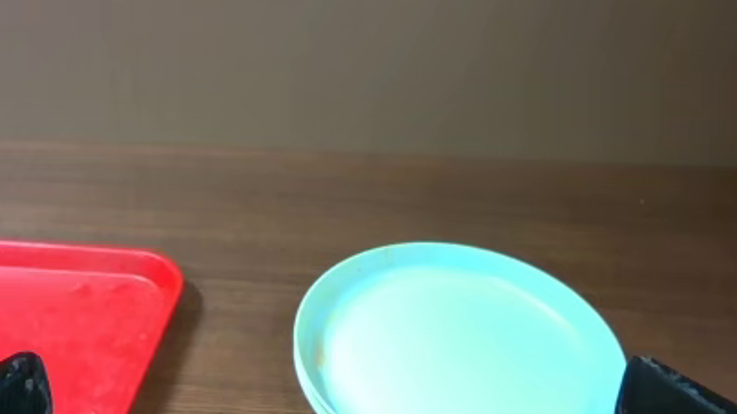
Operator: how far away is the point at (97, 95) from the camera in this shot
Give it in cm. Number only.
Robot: 59.5
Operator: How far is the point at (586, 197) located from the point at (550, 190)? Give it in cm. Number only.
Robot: 3.4
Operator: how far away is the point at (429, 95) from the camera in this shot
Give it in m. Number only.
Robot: 0.616
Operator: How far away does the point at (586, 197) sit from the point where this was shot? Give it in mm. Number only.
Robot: 586
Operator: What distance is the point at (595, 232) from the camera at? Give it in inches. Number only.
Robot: 20.9
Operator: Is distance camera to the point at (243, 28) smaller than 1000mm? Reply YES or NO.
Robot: YES
